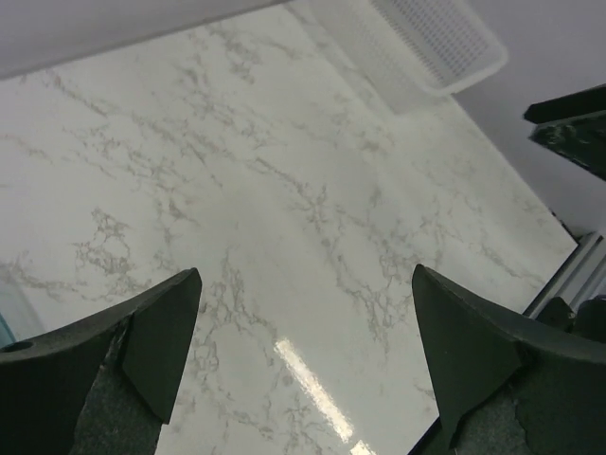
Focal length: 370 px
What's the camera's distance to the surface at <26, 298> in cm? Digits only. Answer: 40.5
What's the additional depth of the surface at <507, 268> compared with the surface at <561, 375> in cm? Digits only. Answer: 56.8
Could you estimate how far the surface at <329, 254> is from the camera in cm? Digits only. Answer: 53.8
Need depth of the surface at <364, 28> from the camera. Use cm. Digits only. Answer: 61.9
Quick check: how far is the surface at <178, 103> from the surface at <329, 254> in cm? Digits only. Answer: 31.8
